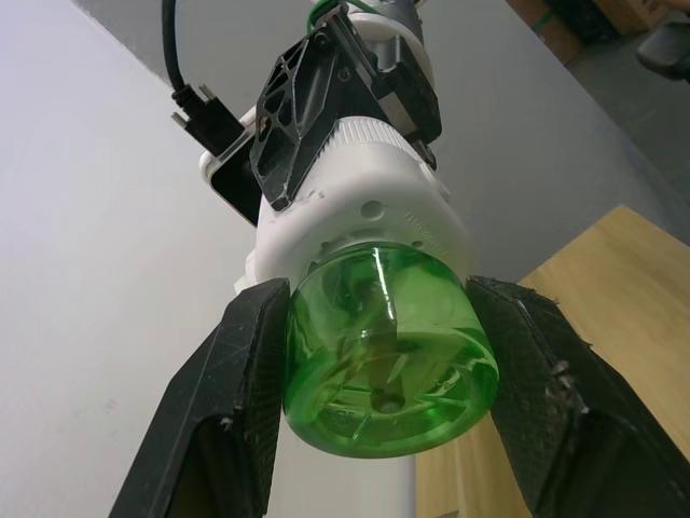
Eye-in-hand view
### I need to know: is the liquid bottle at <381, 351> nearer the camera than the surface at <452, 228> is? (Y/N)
Y.

